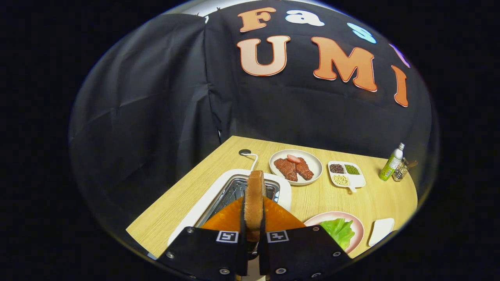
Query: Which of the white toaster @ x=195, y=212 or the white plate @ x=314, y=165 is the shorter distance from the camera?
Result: The white toaster.
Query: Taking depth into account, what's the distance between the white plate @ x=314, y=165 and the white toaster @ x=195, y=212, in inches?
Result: 18.2 in.
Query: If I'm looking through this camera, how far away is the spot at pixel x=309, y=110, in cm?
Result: 63.1 cm.
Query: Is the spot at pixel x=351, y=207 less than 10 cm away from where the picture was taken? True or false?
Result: False.
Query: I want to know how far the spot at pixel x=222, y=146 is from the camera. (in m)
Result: 0.645 m.
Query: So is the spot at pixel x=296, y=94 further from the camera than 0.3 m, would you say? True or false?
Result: True.
